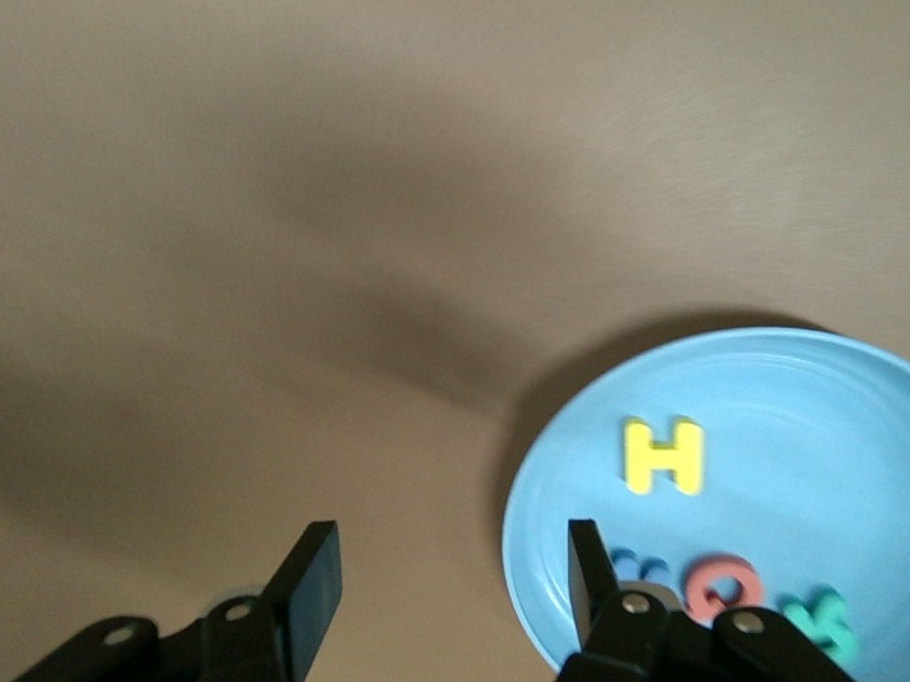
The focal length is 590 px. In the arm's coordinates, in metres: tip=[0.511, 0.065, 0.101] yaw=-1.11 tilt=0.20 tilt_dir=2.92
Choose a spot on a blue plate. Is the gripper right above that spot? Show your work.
Blue plate: at (840, 473)
Spot straight below the gripper: (492, 407)
Error right in the picture ~ 0.145 m
Error up in the picture ~ -0.024 m
Picture right, in the arm's axes = (cos(yaw), sin(yaw)) = (cos(-1.11), sin(-1.11)) = (0.445, -0.896)
Picture up, in the arm's axes = (-sin(yaw), cos(yaw)) = (0.896, 0.445)
Move = error right * picture right + error up * picture up = 0.145 * (0.445, -0.896) + (-0.024) * (0.896, 0.445) = (0.043, -0.141) m
New position = tip + move = (0.511, 0.065) + (0.043, -0.141) = (0.554, -0.076) m
Distance to move = sqrt(0.043**2 + (-0.141)**2) = 0.147 m
Lined up (within 0.02 m)? 0.147 >= 0.02, so no
